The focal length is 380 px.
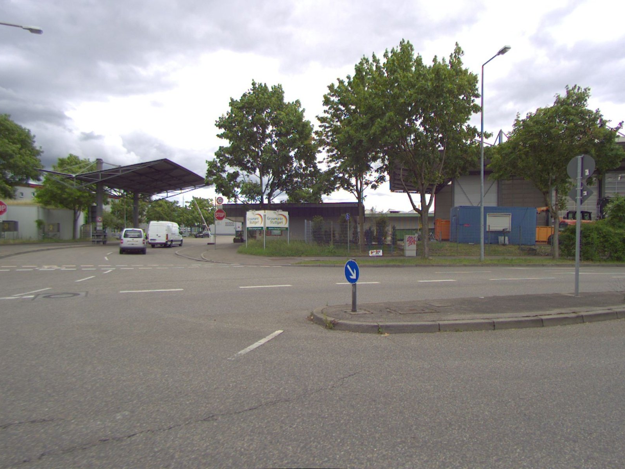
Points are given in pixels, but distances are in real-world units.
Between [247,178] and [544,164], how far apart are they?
2191 centimetres

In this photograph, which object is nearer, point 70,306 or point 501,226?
point 70,306

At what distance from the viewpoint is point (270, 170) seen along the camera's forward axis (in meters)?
36.7

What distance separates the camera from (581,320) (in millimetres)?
6948

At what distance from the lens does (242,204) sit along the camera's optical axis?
32.4m

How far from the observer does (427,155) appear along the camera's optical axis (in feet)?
72.7

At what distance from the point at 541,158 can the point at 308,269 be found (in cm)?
2109

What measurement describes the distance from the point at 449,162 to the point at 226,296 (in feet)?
70.7

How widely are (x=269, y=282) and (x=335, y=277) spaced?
2633mm

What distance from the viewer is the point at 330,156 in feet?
94.7

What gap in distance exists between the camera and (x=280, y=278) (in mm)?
11997

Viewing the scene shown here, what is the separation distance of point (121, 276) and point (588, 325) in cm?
1172

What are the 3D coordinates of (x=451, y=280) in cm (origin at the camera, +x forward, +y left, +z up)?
(1231, -441, -140)

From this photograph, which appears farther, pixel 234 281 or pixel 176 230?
pixel 176 230

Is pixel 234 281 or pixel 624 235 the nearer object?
pixel 234 281

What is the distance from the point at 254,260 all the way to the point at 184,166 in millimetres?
27220

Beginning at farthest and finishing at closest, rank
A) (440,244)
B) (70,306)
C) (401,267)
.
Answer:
(440,244) → (401,267) → (70,306)

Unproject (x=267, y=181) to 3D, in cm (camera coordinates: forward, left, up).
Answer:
(3234, 380, 428)

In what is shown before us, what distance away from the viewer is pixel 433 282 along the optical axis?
11636mm

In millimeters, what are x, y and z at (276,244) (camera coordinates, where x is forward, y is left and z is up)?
(25843, 2451, -638)

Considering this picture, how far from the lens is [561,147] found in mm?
23421

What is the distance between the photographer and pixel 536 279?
13.2 m

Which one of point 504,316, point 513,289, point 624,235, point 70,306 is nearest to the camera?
point 504,316
